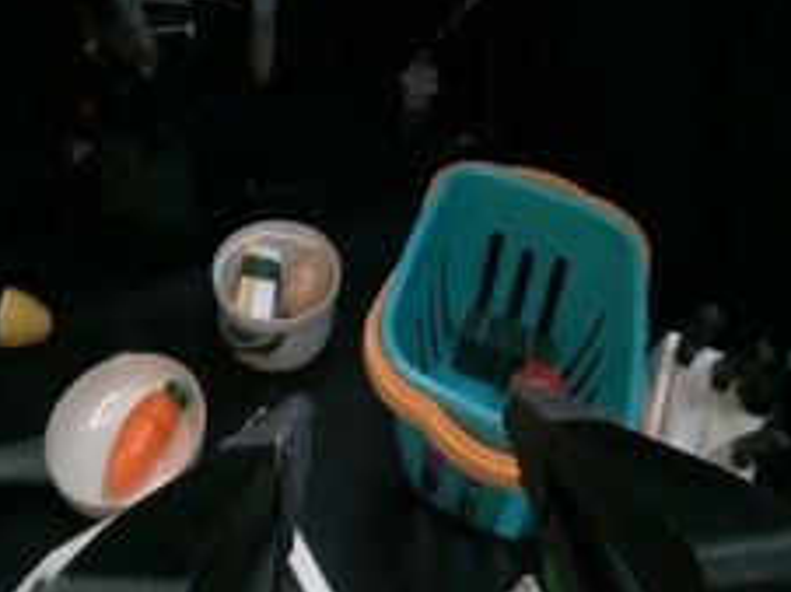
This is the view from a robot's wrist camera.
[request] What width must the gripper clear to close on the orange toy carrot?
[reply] 1.3 in
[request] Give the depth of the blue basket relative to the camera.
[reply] 21.4 in
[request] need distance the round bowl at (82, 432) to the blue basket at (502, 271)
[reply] 15.3 in
